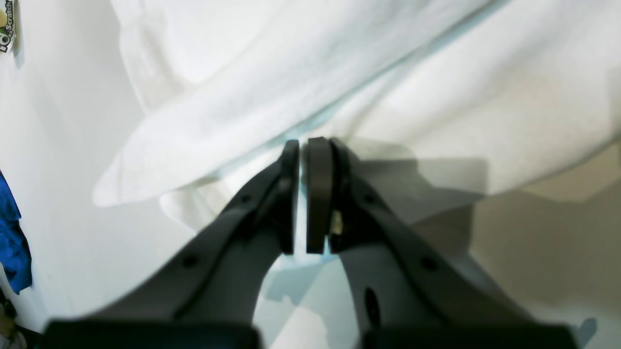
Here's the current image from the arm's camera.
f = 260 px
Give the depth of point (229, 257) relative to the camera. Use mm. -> Roughly 68 mm
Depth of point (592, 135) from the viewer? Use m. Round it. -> Roughly 0.09 m
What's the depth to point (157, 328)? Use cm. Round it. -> Roughly 4 cm
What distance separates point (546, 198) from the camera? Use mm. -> Roughly 95 mm
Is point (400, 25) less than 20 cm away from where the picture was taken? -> Yes
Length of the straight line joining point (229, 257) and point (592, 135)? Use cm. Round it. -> Roughly 12 cm
